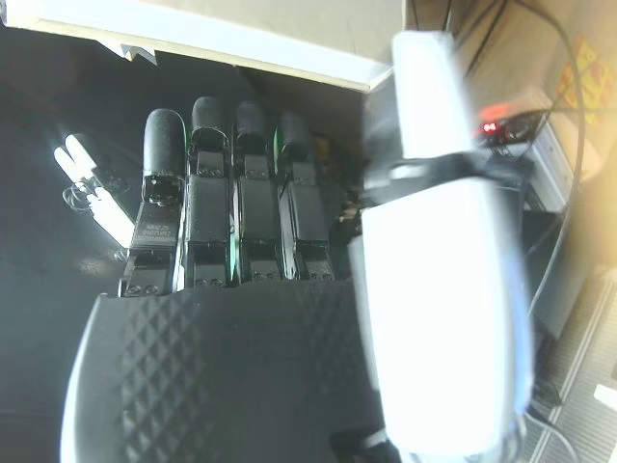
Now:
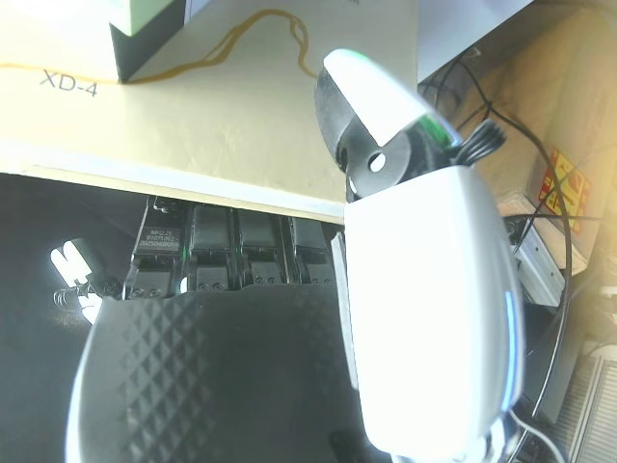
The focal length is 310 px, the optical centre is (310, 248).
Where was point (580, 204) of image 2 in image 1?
[601, 98]
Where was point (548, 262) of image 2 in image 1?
[562, 165]
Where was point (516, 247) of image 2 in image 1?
[528, 145]
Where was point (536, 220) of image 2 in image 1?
[552, 115]
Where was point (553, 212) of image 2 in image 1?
[571, 107]
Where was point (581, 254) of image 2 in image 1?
[597, 152]
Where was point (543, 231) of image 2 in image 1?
[558, 128]
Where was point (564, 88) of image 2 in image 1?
out of view
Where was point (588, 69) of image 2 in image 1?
out of view
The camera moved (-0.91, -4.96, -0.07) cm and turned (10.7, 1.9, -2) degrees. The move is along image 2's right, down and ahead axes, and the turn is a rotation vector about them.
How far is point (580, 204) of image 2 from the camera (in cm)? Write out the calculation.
In image 1: (601, 98)
Lens distortion: too large to triangulate
Depth by eye ≈ 46.0 cm
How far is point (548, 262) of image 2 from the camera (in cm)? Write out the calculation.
In image 1: (562, 165)
Lens distortion: too large to triangulate
Depth by eye ≈ 44.6 cm
